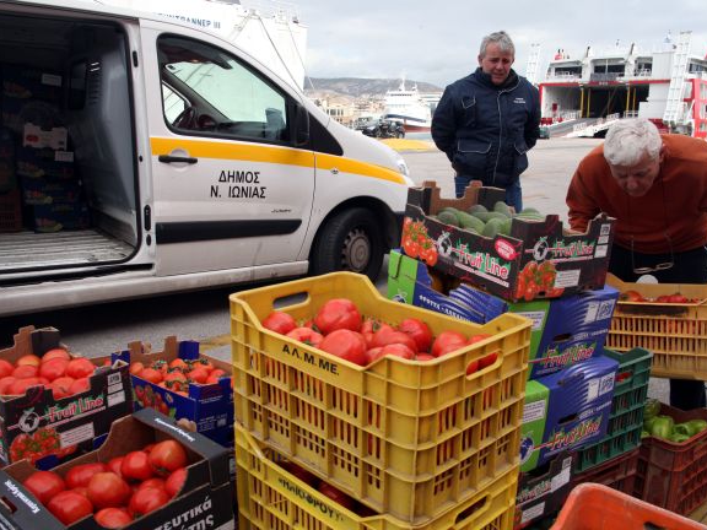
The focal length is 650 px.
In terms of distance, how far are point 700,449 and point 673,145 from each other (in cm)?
141

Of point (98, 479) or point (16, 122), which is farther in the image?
point (16, 122)

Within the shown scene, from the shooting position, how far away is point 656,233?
3338 mm

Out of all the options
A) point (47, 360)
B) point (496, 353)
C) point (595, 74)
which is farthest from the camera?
point (595, 74)

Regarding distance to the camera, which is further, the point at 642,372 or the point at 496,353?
the point at 642,372

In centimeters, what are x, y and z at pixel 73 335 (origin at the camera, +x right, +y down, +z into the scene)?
(-210, 53, 487)

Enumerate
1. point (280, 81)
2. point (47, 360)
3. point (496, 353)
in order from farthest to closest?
point (280, 81) > point (47, 360) > point (496, 353)

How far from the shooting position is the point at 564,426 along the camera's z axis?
8.13 ft

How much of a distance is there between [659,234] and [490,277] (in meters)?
1.38

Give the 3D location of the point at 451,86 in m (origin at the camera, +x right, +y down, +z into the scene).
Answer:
(0.77, -1.41, 5.16)

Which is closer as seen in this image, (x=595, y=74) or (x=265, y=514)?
(x=265, y=514)

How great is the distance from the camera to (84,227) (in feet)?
20.5

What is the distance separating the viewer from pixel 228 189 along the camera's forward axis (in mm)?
4875

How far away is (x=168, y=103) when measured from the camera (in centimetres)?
474

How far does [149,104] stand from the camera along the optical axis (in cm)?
448

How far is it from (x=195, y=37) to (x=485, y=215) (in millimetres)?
2831

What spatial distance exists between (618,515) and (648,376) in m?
1.36

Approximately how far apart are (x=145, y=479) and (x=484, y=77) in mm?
4039

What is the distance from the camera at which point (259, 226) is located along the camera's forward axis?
5.14 metres

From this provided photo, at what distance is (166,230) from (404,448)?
3.44 meters

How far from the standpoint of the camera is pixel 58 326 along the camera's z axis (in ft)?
16.6

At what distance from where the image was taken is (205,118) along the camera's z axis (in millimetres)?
5121

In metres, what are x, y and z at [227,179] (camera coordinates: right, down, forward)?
(-0.94, -0.64, 4.86)
